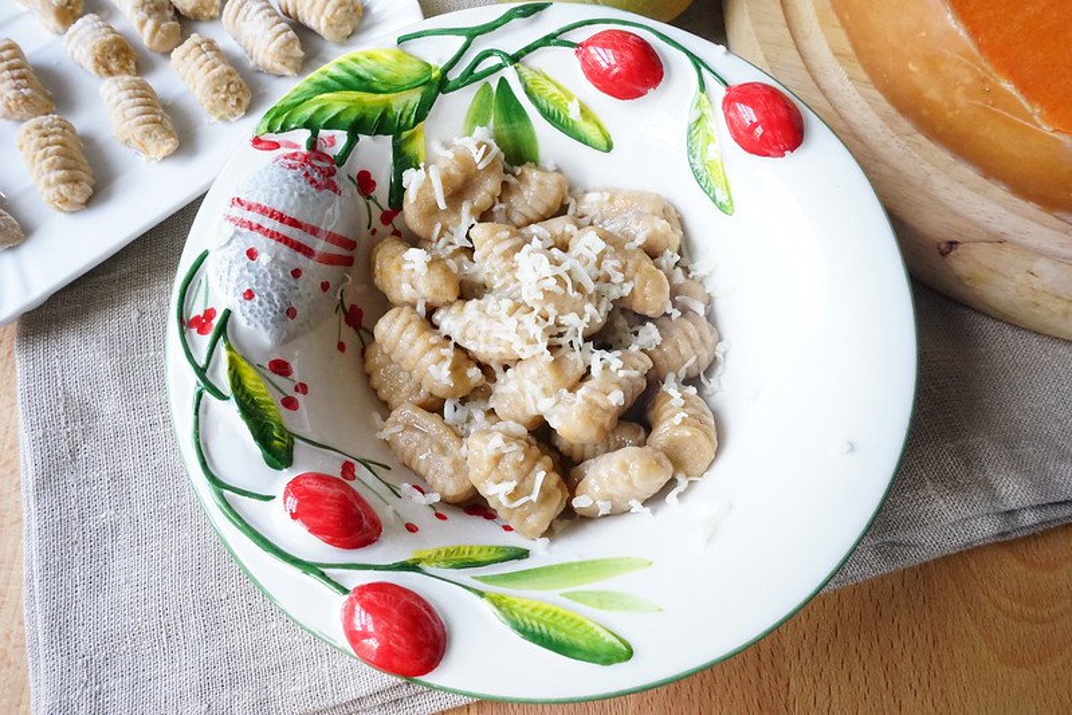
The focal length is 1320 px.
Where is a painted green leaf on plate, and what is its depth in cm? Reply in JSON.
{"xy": [358, 95], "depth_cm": 46.2}
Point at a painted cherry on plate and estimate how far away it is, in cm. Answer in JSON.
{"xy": [393, 629], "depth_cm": 38.8}
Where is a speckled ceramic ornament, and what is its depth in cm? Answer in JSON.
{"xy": [287, 244], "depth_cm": 44.6}
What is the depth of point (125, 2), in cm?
62.1
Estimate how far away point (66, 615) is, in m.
0.492
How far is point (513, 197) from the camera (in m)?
0.480
